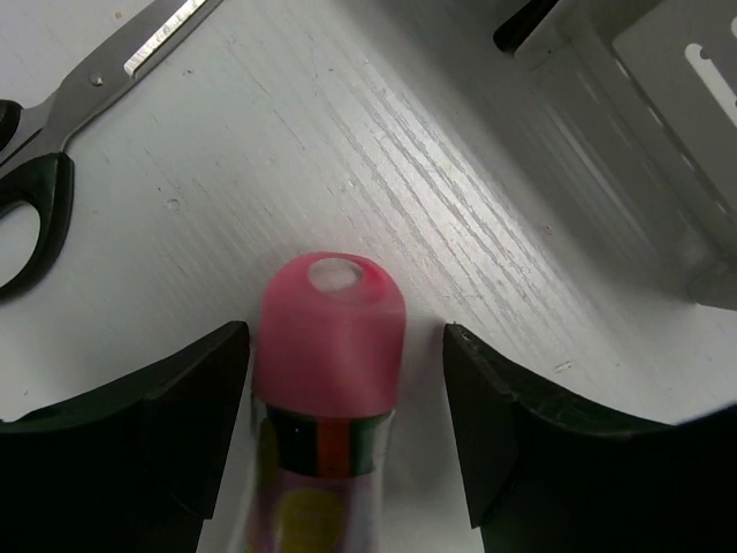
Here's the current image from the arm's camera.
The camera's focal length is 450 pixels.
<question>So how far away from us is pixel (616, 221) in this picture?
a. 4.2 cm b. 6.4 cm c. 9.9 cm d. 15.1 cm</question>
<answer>d</answer>
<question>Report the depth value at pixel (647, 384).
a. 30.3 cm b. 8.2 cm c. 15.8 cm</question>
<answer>c</answer>
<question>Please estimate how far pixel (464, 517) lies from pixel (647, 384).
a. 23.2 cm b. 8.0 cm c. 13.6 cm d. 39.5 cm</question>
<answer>b</answer>
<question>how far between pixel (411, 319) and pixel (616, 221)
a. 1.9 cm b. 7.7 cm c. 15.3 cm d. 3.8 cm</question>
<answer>b</answer>
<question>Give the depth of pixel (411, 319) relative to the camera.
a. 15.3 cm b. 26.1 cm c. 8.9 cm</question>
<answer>a</answer>
